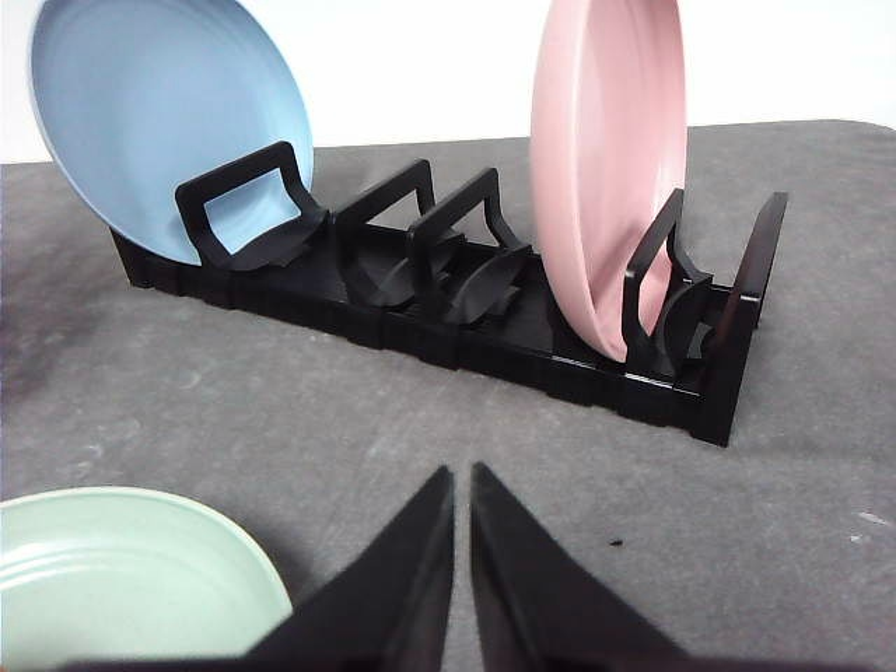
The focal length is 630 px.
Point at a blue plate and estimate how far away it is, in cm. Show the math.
Position in the image: (157, 91)
Edges: (44, 132), (310, 132)
Apparent size = 310 - 44 = 266 px
True size: about 18.7 cm
Distance from the camera = focal length * true size / apparent size = 630 * 18.7 / 266 = 44.3 cm
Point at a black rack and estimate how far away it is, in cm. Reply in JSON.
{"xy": [424, 293], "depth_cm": 34.4}
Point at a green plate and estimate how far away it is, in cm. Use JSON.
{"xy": [116, 573], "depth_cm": 23.7}
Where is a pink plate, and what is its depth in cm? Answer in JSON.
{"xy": [608, 111], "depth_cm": 33.0}
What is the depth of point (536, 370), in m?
0.323
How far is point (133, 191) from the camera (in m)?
0.400
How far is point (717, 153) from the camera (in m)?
0.609
